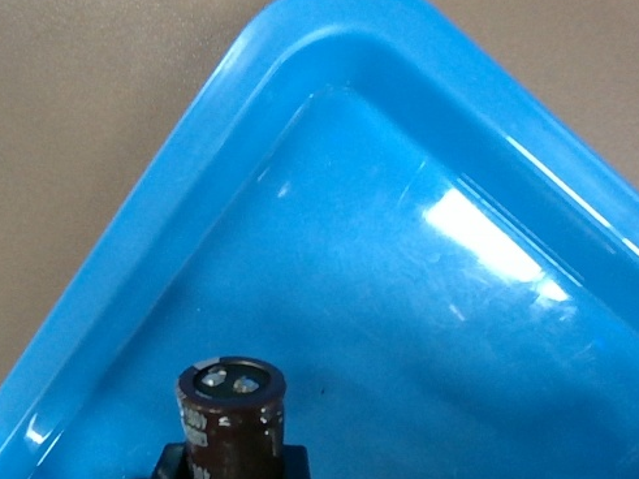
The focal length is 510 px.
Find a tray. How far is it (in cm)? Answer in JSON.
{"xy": [363, 216], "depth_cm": 17.0}
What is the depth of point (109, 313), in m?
0.161
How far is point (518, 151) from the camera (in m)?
0.136
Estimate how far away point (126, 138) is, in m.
0.173
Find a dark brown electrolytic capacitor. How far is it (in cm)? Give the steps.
Pixel: (231, 396)
Edges: (190, 473), (281, 473)
Apparent size = 281 - 190 = 91 px
Real size ≈ 2.5 cm
Distance = focal length × real size / apparent size = 510 × 2.5 / 91 = 14.0 cm
